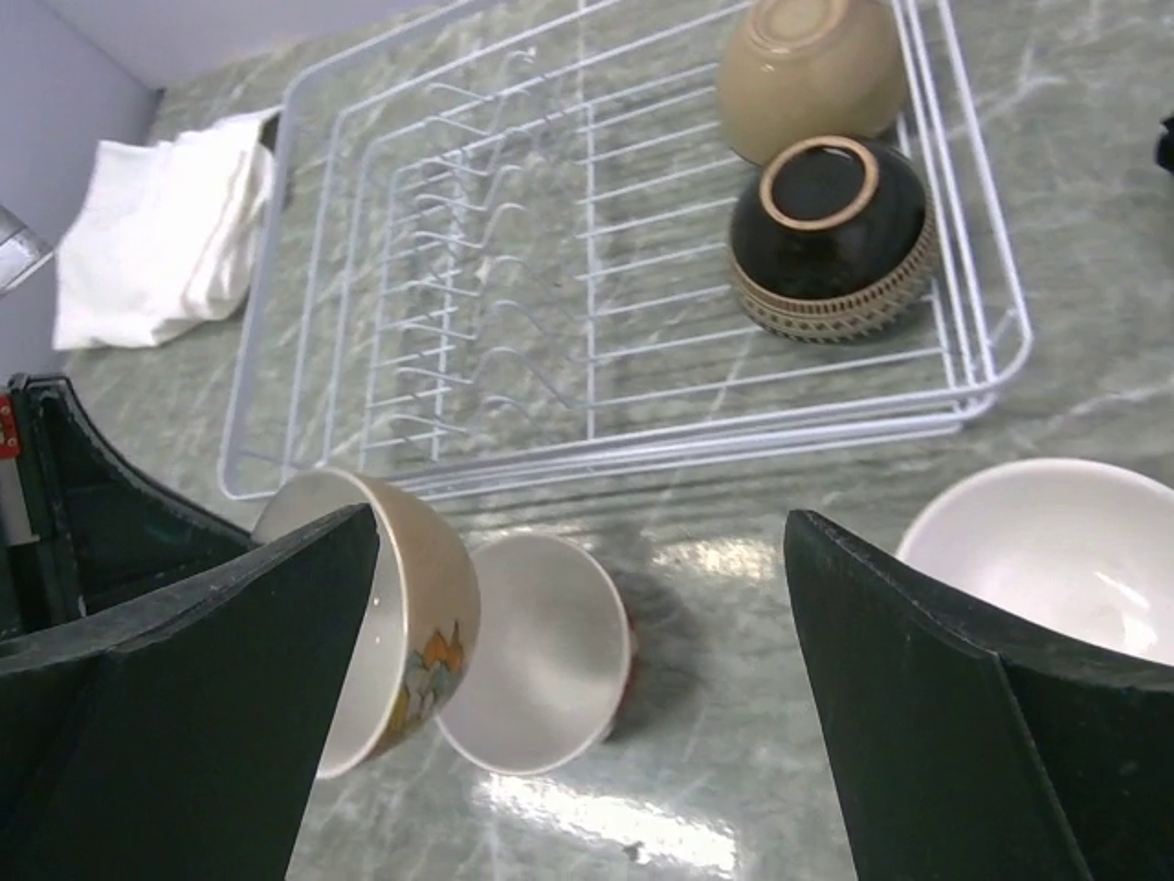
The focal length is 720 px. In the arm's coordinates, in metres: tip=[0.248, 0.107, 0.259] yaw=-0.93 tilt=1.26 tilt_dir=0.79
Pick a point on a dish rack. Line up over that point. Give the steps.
Dish rack: pixel (490, 307)
Spot straight below the gripper: (807, 629)
Error right in the picture: about -0.198 m
Error up in the picture: about 0.229 m
Picture right, in the arm's axes = (cos(yaw), sin(yaw)) = (cos(-0.93), sin(-0.93)) = (0.598, -0.802)
Picture up, in the arm's axes = (-sin(yaw), cos(yaw)) = (0.802, 0.598)
Move = error right * picture right + error up * picture up = -0.198 * (0.598, -0.802) + 0.229 * (0.802, 0.598) = (0.065, 0.296) m
New position = tip + move = (0.248, 0.107) + (0.065, 0.296) = (0.313, 0.403) m
Distance to move = sqrt(0.065^2 + 0.296^2) = 0.303 m
Lined up before the move (within 0.02 m)? 0.303 >= 0.02, so no
